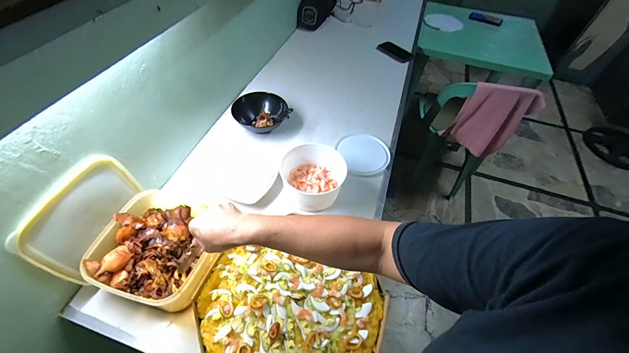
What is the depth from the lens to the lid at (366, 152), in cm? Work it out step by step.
Opposite edges: (335, 149), (389, 149)
Actual size across the line of sight: about 16.2 cm
Apparent size = 389 - 335 = 54 px
Focal length: about 280 px
Distance from the camera = focal length * actual size / apparent size = 280 * 16.2 / 54 = 84.0 cm
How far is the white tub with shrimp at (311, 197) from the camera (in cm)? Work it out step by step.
Opposite edges: (313, 143), (313, 212)
Actual size across the line of sight: about 17.9 cm
Apparent size = 212 - 143 = 69 px
Distance from the camera = focal length * actual size / apparent size = 280 * 17.9 / 69 = 72.6 cm
